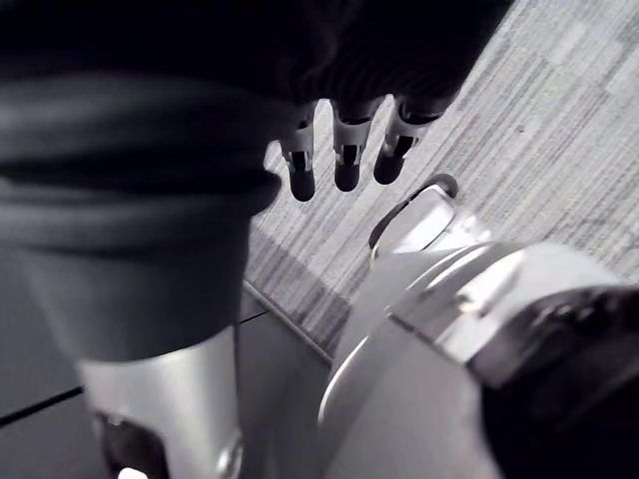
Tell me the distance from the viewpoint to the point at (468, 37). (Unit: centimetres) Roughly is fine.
7
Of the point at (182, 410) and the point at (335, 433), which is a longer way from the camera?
point at (335, 433)
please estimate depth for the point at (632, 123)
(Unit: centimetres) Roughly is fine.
47
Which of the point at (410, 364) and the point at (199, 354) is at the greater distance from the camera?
point at (410, 364)
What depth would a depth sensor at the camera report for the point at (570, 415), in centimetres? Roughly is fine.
9
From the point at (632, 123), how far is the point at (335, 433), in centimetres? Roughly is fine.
67
